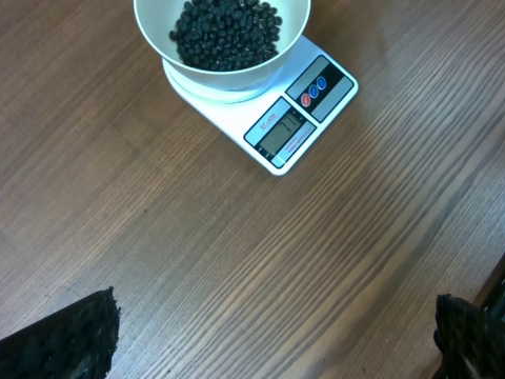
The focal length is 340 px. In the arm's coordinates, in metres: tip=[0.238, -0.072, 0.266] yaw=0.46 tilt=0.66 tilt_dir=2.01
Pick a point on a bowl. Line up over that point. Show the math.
Bowl: at (162, 16)
Spot straight below the gripper: (278, 274)
Error right in the picture ≈ -0.127 m
Error up in the picture ≈ 0.268 m
Picture right, in the arm's axes = (cos(yaw), sin(yaw)) = (cos(0.46), sin(0.46)) = (0.896, 0.444)
Picture up, in the arm's axes = (-sin(yaw), cos(yaw)) = (-0.444, 0.896)
Move = error right * picture right + error up * picture up = -0.127 * (0.896, 0.444) + 0.268 * (-0.444, 0.896) = (-0.233, 0.184) m
Target = tip + move = (0.238, -0.072) + (-0.233, 0.184) = (0.005, 0.112) m
Length of the move = sqrt((-0.233)^2 + 0.184^2) = 0.297 m
Lined up before moving (within 0.02 m)? 0.297 >= 0.02, so no
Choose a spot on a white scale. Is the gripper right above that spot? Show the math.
White scale: at (275, 116)
Spot straight below the gripper: (278, 274)
Error right in the picture ≈ -0.006 m
Error up in the picture ≈ 0.174 m
Picture right, in the arm's axes = (cos(yaw), sin(yaw)) = (cos(0.46), sin(0.46)) = (0.896, 0.444)
Picture up, in the arm's axes = (-sin(yaw), cos(yaw)) = (-0.444, 0.896)
Move = error right * picture right + error up * picture up = -0.006 * (0.896, 0.444) + 0.174 * (-0.444, 0.896) = (-0.083, 0.153) m
Target = tip + move = (0.238, -0.072) + (-0.083, 0.153) = (0.155, 0.081) m
Length of the move = sqrt((-0.083)^2 + 0.153^2) = 0.174 m
Lined up (within 0.02 m)? 0.174 >= 0.02, so no
